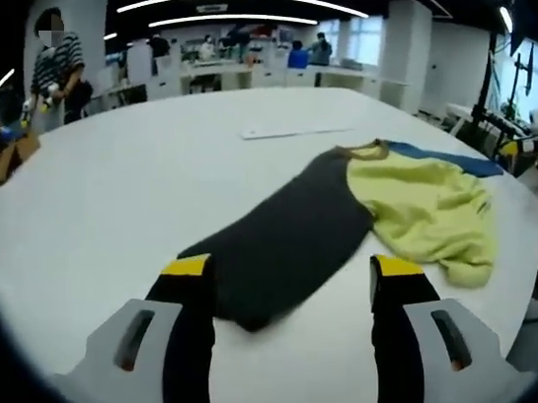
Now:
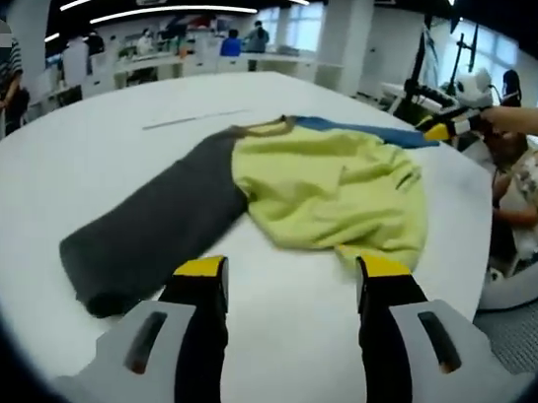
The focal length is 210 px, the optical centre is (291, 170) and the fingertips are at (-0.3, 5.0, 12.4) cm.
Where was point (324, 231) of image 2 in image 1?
[432, 248]
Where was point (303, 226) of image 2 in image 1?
[418, 243]
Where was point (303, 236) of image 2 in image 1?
[419, 252]
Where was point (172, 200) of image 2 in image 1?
[303, 216]
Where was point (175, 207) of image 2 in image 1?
[308, 223]
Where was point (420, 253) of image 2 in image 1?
[492, 268]
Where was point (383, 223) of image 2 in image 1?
[471, 243]
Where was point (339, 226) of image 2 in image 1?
[441, 244]
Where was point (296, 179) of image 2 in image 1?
[409, 204]
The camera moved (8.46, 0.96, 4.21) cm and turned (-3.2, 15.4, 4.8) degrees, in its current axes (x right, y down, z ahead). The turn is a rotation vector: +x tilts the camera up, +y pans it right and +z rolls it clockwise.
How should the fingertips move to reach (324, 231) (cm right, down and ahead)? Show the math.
Same point in image 1: (432, 248)
Lens distortion: too large to triangulate
Depth ≈ 19.0 cm
Right of the camera ≈ 3.1 cm
Down from the camera ≈ 5.7 cm
From the fingertips = (right, down, depth) - fingertips = (3.1, 5.7, 19.0) - (-0.3, 5.0, 12.4) = (3.4, 0.7, 6.6) cm
Would the fingertips close on that exact spot? no
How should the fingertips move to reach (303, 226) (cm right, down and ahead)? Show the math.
Same point in image 1: (418, 243)
Lens distortion: too large to triangulate
Depth ≈ 20.3 cm
Right of the camera = (x - centre x) · depth / focal length = (303 - 291) · 20.3 / 210 = 1.2 cm
Down from the camera = (y - centre y) · depth / focal length = (226 - 170) · 20.3 / 210 = 5.4 cm
From the fingertips = (right, down, depth) - fingertips = (1.2, 5.4, 20.3) - (-0.3, 5.0, 12.4) = (1.5, 0.4, 7.9) cm
Would the fingertips close on that exact spot? no
